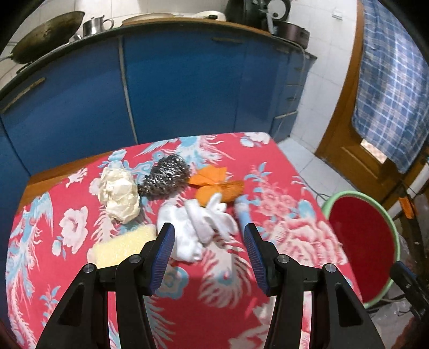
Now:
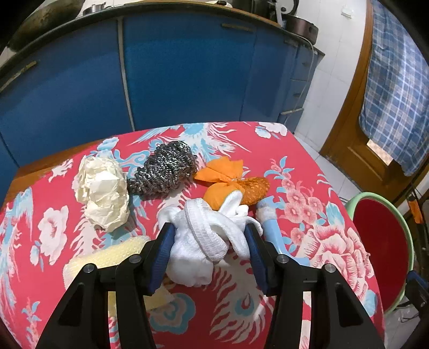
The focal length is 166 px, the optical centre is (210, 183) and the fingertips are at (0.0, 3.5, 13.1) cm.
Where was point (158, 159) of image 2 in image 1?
[161, 169]
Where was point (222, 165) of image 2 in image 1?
[209, 172]
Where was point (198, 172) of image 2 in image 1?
[191, 178]
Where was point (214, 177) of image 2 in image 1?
[203, 181]
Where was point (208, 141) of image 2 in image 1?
[200, 152]
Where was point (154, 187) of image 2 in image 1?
[158, 189]
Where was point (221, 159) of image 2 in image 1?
[209, 167]
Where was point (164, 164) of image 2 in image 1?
[165, 173]
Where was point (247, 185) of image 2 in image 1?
[225, 187]
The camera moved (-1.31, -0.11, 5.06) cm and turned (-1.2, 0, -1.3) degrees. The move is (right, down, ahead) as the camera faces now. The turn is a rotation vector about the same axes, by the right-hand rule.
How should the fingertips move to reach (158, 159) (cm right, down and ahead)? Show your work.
In image 1: (161, 169)
Lens distortion: small
Without the rotation = (161, 169) rotated by (1.2, 0, 1.3) degrees = (161, 164)
Disparity in y = 164 − 159 = 5 px, too small to triangulate
Depth by eye ≈ 13.8 cm
Right of the camera ≈ -4.5 cm
Down from the camera ≈ -2.1 cm
From the fingertips = (right, down, depth) − fingertips = (-4.5, -2.1, 13.8) − (0.0, 3.5, 13.1) = (-4.5, -5.6, 0.7) cm
Would the fingertips close on that exact spot? no
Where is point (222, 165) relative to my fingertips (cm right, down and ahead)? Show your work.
In image 1: (209, 172)
Lens distortion: small
Without the rotation = (209, 172) rotated by (1.2, 0, 1.3) degrees = (209, 168)
Disparity in x = 209 − 222 = -13 px
Pixels from centre = 209 − 210 = -1 px
Depth = (focal length × move right − pixels from centre × move ahead) ÷ disparity = (166 × (-1.31) − (-1) × 5.06) ÷ (-13) = (-217.46 − (-5.06)) ÷ (-13) = -212.4 ÷ (-13) = 16.3 cm
Right of the camera = (x − centre x) × depth ÷ focal length = (222 − 210) × 16.3 ÷ 166 = 1.2 cm
Down from the camera = (y − centre y) × depth ÷ focal length = (165 − 183) × 16.3 ÷ 166 = -1.8 cm
From the fingertips = (right, down, depth) − fingertips = (1.2, -1.8, 16.3) − (0.0, 3.5, 13.1) = (1.2, -5.3, 3.2) cm
Would the fingertips close on that exact spot? no
